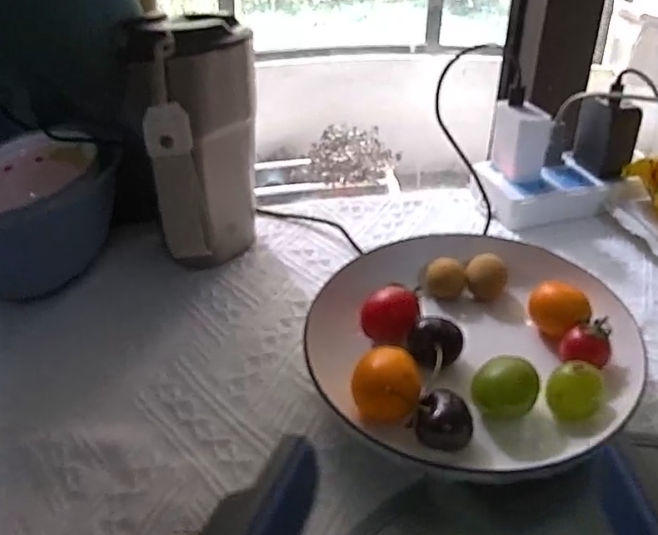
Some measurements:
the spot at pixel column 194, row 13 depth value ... 30 cm
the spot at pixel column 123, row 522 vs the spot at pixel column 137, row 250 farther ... the spot at pixel column 137, row 250
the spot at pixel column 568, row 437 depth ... 21 cm
